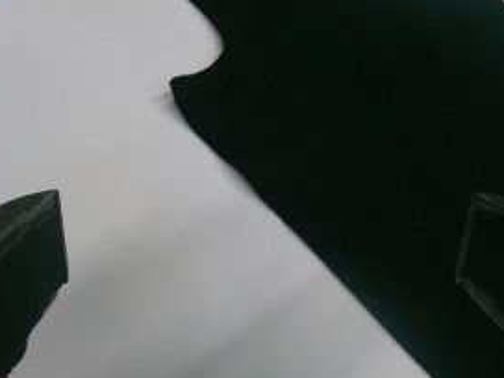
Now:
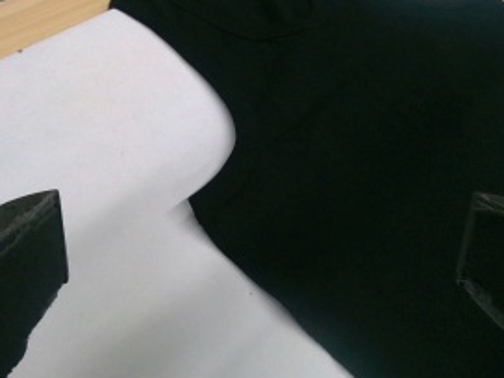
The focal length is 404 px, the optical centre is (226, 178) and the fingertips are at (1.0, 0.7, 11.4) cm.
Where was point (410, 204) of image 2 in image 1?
[378, 118]
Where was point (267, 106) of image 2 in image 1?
[256, 34]
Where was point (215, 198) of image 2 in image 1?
[197, 89]
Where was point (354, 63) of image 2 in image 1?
[342, 17]
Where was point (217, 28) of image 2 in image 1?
out of view
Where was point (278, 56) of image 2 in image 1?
[273, 3]
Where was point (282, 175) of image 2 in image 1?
[261, 82]
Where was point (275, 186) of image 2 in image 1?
[253, 89]
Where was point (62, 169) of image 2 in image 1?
[65, 59]
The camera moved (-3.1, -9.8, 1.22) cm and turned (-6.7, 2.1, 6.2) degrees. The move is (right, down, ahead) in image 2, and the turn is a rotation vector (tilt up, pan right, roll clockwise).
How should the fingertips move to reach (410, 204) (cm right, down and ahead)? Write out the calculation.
Match in image 1: (378, 118)
Lens distortion: small
Corrected for the turn = (378, 118) rotated by (6.7, -2.1, -6.2) degrees = (355, 54)
Disparity in y = 54 - 204 = -150 px
Pixels from centre = 54 - 178 = -124 px
Depth = (focal length · move down - pixels from centre · move ahead) / disparity = (404 · (-9.8) - (-124) · 1.22) / (-150) = (-3959.2 - (-151.28)) / (-150) = -3807.92 / (-150) = 25.4 cm
Right of the camera = (x - centre x) · depth / focal length = (410 - 226) · 25.4 / 404 = 11.6 cm
Down from the camera = (y - centre y) · depth / focal length = (204 - 178) · 25.4 / 404 = 1.6 cm
Offset = (right, down, depth) - fingertips = (11.6, 1.6, 25.4) - (1.0, 0.7, 11.4) = (10.6, 0.9, 14.0) cm
Would closing now pinch that exact spot? no
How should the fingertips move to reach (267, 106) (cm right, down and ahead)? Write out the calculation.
Match in image 1: (256, 34)
Lens distortion: small
Corrected for the turn = (256, 34) rotated by (6.7, -2.1, -6.2) degrees = (223, -23)
Disparity in y = -23 - 106 = -129 px
Pixels from centre = -23 - 178 = -201 px
Depth = (focal length · move down - pixels from centre · move ahead) / disparity = (404 · (-9.8) - (-201) · 1.22) / (-129) = (-3959.2 - (-245.22)) / (-129) = -3713.98 / (-129) = 28.8 cm
Right of the camera = (x - centre x) · depth / focal length = (267 - 226) · 28.8 / 404 = 2.9 cm
Down from the camera = (y - centre y) · depth / focal length = (106 - 178) · 28.8 / 404 = -5.1 cm
Offset = (right, down, depth) - fingertips = (2.9, -5.1, 28.8) - (1.0, 0.7, 11.4) = (1.9, -5.8, 17.4) cm
Would closing now pinch that exact spot? no
